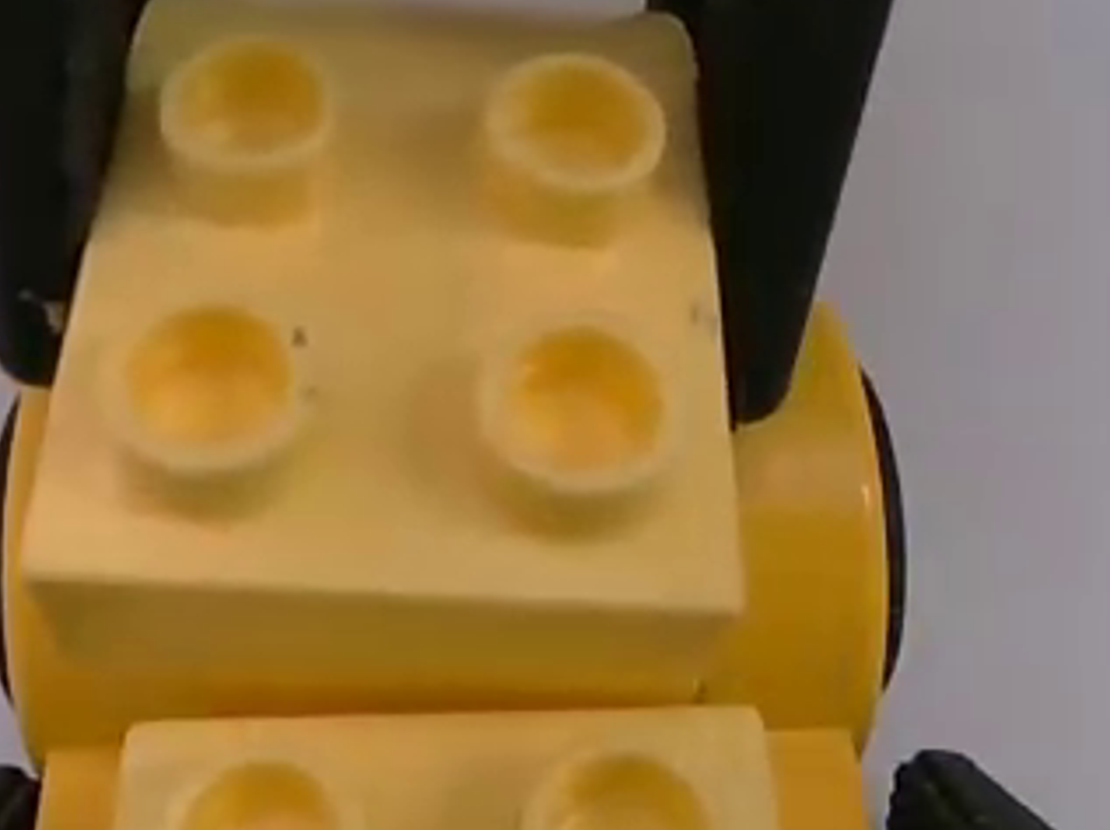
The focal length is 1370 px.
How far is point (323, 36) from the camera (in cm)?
7.9
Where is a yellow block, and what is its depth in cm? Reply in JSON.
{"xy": [390, 425], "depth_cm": 6.7}
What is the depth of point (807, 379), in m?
0.089
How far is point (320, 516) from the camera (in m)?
0.064
